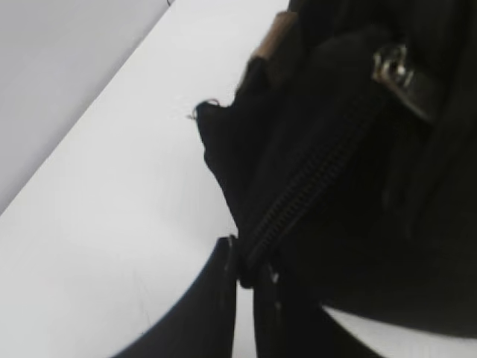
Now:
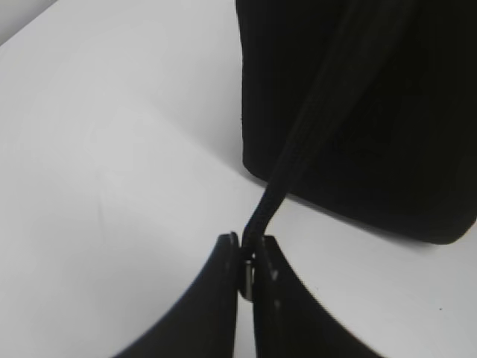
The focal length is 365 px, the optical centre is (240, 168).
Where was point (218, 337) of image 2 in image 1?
on the gripper
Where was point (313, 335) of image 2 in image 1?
on the gripper
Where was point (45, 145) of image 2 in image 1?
[77, 271]
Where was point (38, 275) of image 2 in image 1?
out of view
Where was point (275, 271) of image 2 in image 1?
on the gripper
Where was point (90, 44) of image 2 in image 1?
[104, 168]
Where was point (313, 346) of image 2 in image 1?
on the gripper
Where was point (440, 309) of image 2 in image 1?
out of view
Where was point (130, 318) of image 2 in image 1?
out of view
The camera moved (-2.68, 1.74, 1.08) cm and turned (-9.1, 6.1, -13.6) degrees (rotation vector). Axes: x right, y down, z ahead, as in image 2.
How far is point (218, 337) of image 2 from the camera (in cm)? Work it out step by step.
Same point in image 1: it moves with the camera, so can't triangulate
Estimated depth ≈ 6.9 cm
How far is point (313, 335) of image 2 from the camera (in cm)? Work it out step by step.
Same point in image 1: it moves with the camera, so can't triangulate
Estimated depth ≈ 6.8 cm
